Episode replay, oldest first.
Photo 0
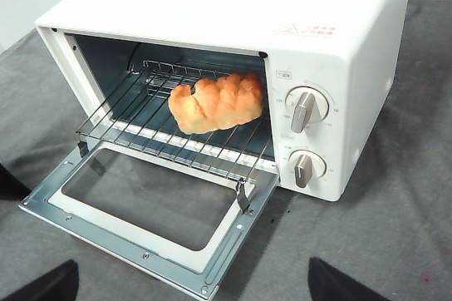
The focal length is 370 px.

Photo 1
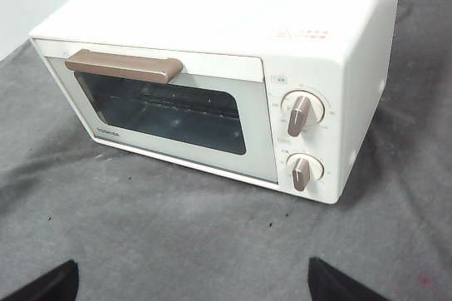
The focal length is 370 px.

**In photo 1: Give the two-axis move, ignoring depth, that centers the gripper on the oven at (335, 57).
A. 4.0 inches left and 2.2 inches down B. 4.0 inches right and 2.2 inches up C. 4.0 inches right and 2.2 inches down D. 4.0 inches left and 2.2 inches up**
B. 4.0 inches right and 2.2 inches up

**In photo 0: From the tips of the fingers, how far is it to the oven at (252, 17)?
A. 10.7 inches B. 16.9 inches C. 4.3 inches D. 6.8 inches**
A. 10.7 inches

